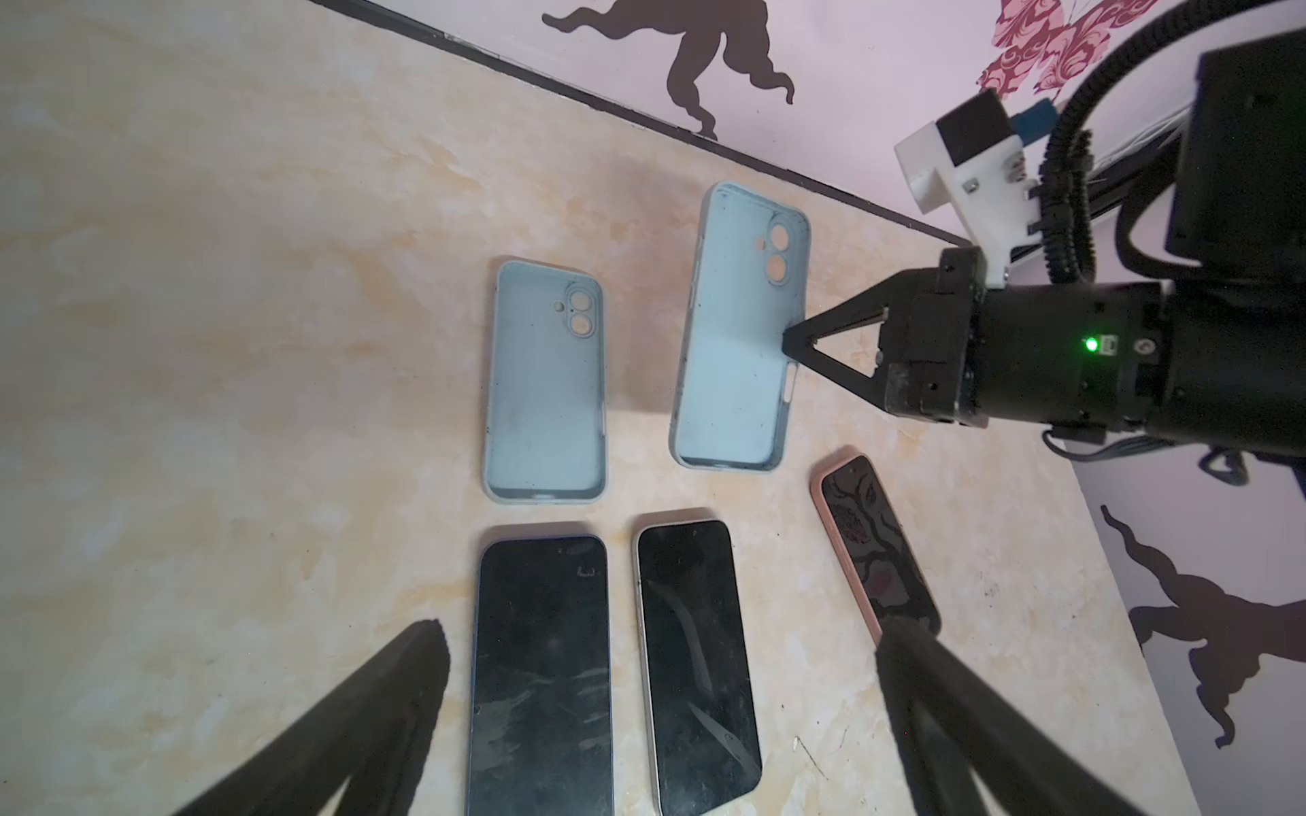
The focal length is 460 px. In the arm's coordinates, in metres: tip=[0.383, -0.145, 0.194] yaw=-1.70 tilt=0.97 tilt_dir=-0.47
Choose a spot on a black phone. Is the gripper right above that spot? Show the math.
Black phone: pixel (541, 681)
Going straight down, the gripper lands at: (509, 629)
Error right in the picture ~ 0.019 m
Error up in the picture ~ -0.023 m
Picture right, in the arm's axes = (cos(yaw), sin(yaw)) = (cos(-1.70), sin(-1.70)) = (-0.129, -0.992)
Picture up, in the arm's axes = (-sin(yaw), cos(yaw)) = (0.992, -0.129)
Move = error right * picture right + error up * picture up = 0.019 * (-0.129, -0.992) + (-0.023) * (0.992, -0.129) = (-0.025, -0.016) m
New position = tip + move = (0.383, -0.145) + (-0.025, -0.016) = (0.358, -0.161) m
Distance to move = sqrt((-0.025)**2 + (-0.016)**2) = 0.030 m
Lined up (within 0.02 m)? 0.030 >= 0.02, so no
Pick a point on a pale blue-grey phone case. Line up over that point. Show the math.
Pale blue-grey phone case: pixel (546, 426)
Going straight down, the gripper lands at: (509, 629)
Error right in the picture ~ 0.010 m
Error up in the picture ~ 0.106 m
Picture right, in the arm's axes = (cos(yaw), sin(yaw)) = (cos(-1.70), sin(-1.70)) = (-0.129, -0.992)
Picture up, in the arm's axes = (-sin(yaw), cos(yaw)) = (0.992, -0.129)
Move = error right * picture right + error up * picture up = 0.010 * (-0.129, -0.992) + 0.106 * (0.992, -0.129) = (0.104, -0.024) m
New position = tip + move = (0.383, -0.145) + (0.104, -0.024) = (0.487, -0.169) m
Distance to move = sqrt(0.104**2 + (-0.024)**2) = 0.107 m
Lined up before moving (within 0.02 m)? 0.107 >= 0.02, so no
